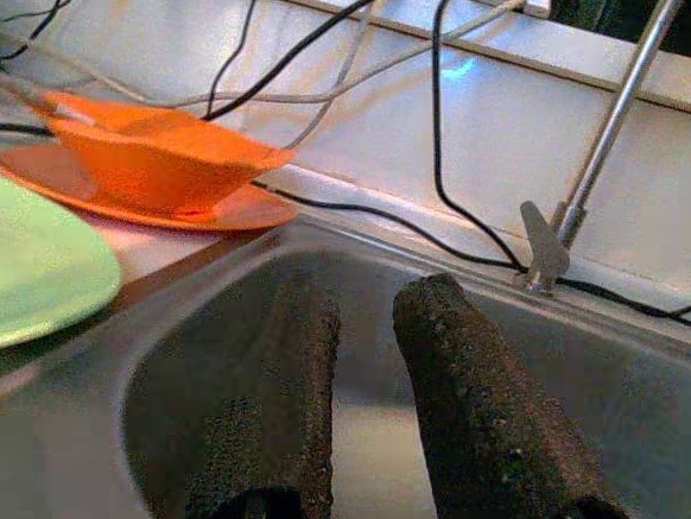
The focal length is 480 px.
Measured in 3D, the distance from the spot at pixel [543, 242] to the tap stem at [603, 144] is 10.1 centimeters.
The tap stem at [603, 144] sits 41.8 centimeters from the camera.
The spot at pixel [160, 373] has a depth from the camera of 21.3 centimeters.
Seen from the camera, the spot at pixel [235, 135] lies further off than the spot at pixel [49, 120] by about 14.6 centimeters.
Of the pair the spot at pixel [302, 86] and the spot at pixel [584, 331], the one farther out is the spot at pixel [302, 86].
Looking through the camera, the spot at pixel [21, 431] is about 14.3 centimeters away.
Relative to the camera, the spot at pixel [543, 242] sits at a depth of 41.9 centimeters.
